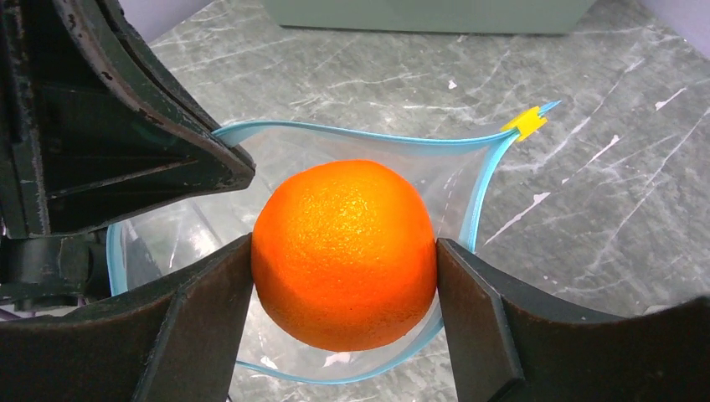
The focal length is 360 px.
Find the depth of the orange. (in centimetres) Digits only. 11.6
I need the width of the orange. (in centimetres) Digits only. 6.6
